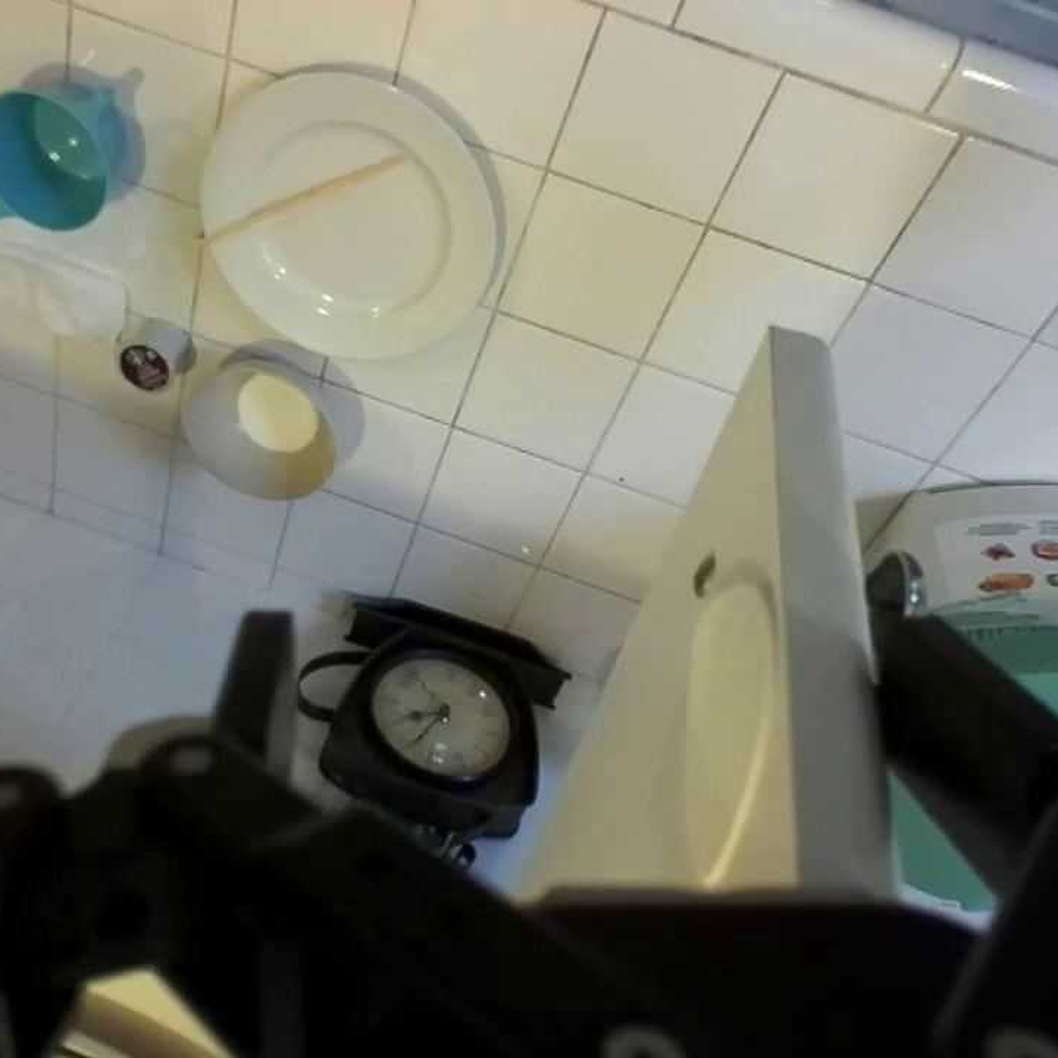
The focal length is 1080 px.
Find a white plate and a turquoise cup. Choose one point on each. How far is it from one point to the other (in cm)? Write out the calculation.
White plate: at (357, 269), depth ≈ 77.5 cm
Turquoise cup: at (50, 134), depth ≈ 76.8 cm
Offset across the image ≈ 23.8 cm
Depth offset = 77.5 - 76.8 = 0.7 cm
Straight-line distance = √(offset across the image² + depth offset²) = √(23.8² + 0.7²) = 23.8 cm
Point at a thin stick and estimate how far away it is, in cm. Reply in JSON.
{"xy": [363, 174], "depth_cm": 72.9}
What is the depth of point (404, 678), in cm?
92.8
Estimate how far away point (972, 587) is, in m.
0.683
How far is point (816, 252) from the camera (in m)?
0.698
